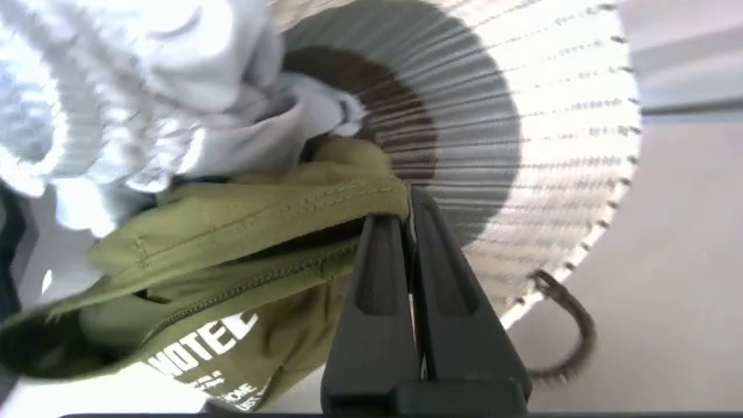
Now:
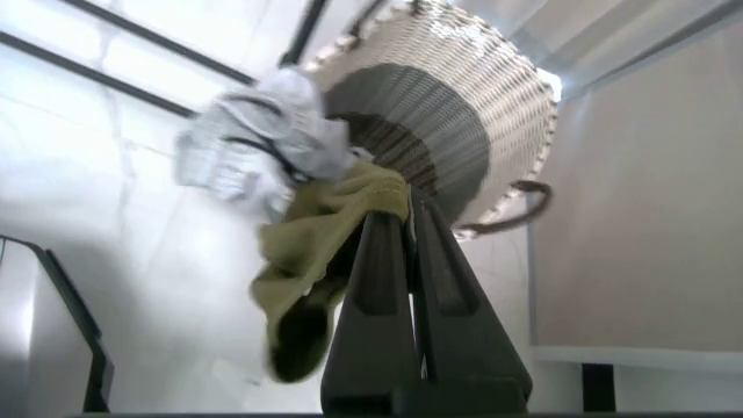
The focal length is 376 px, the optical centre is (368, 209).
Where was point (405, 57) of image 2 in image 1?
[457, 5]
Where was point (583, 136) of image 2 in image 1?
hidden
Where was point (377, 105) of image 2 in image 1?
[392, 53]
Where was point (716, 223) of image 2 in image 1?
[726, 350]
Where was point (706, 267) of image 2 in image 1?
[688, 393]
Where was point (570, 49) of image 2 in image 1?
[652, 59]
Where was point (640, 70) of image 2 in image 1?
[726, 124]
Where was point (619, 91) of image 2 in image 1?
[687, 139]
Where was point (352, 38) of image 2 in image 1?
out of view
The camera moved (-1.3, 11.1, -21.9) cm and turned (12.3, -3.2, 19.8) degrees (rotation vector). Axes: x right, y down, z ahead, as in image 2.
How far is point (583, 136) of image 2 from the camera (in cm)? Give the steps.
Match in image 1: hidden, so can't triangulate
Depth by eye ≈ 109.9 cm
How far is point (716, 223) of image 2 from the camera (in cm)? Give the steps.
Match in image 1: (726, 350)
Lens distortion: too large to triangulate
Depth by eye ≈ 78.2 cm
